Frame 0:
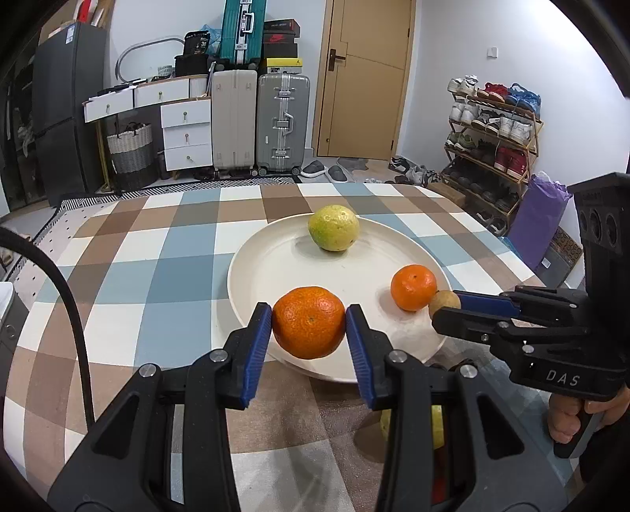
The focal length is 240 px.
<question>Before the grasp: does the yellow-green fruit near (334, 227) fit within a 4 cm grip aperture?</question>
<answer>no</answer>
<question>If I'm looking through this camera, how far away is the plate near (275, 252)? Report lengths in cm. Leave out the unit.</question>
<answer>27</answer>
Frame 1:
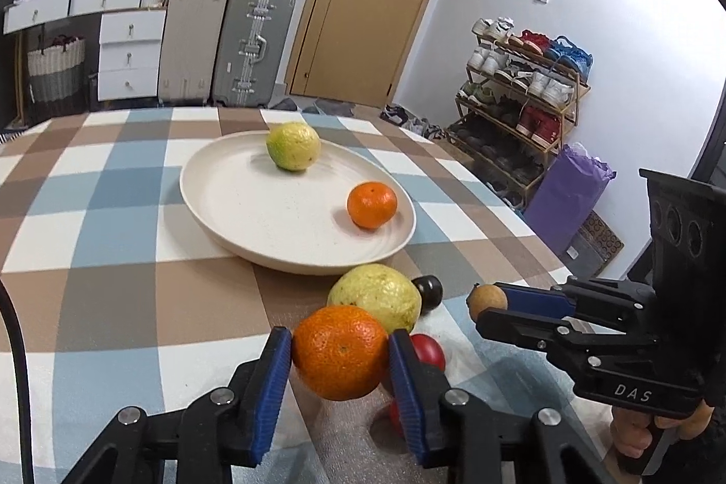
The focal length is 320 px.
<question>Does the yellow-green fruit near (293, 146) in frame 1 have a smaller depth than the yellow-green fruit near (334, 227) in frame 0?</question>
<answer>no</answer>
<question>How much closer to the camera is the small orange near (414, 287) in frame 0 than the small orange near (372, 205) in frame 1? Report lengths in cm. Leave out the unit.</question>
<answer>8</answer>
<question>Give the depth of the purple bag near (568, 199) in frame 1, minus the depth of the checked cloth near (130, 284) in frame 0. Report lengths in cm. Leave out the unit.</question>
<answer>103</answer>
